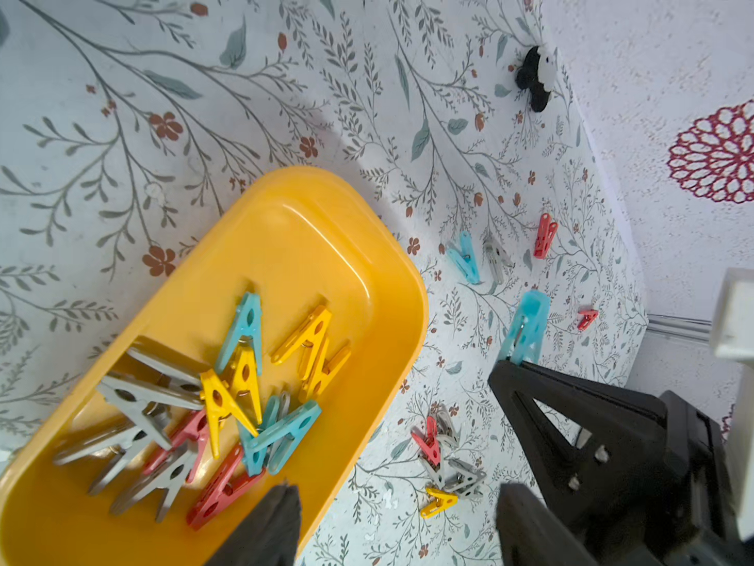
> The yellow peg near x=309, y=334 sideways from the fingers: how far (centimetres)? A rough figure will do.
From here, 7 centimetres left.
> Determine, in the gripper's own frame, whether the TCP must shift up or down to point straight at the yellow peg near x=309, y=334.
It's down in the gripper's frame.
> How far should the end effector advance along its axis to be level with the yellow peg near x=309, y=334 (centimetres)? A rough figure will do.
17 centimetres ahead.
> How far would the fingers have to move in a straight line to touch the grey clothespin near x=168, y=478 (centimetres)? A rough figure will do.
About 20 centimetres.
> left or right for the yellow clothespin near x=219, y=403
Hmm, left.
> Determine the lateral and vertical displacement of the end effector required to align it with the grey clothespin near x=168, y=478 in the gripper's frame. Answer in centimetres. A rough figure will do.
Go 15 centimetres left and 10 centimetres down.
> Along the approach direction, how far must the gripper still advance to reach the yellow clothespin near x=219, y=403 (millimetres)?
114 millimetres ahead.
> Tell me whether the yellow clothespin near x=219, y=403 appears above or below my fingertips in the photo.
In the photo, the yellow clothespin near x=219, y=403 is above the fingertips.
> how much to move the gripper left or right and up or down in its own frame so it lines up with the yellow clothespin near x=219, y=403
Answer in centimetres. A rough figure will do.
You'd move 12 centimetres left and 7 centimetres down.
